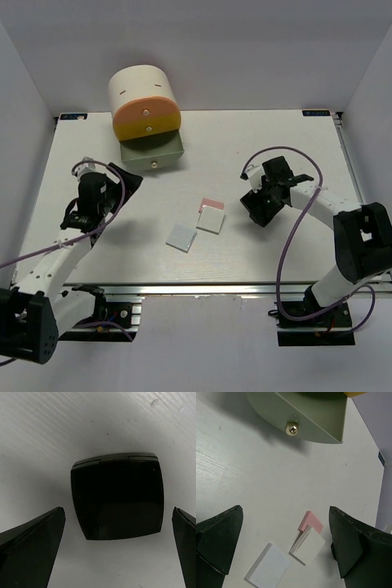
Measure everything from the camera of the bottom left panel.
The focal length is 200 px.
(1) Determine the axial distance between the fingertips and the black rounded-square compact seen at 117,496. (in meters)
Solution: 0.008 m
